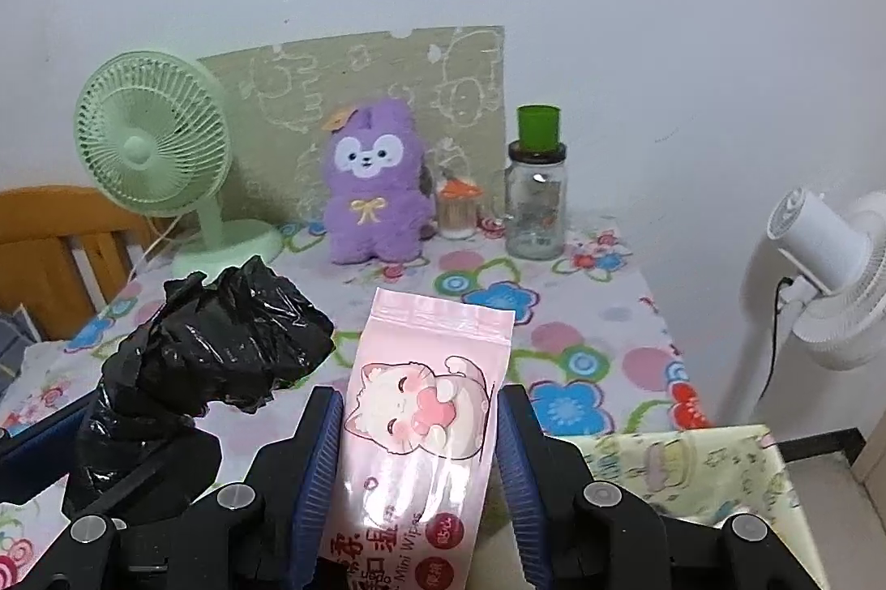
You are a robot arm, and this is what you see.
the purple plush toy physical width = 122 mm
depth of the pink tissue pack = 122 mm
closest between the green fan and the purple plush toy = the green fan
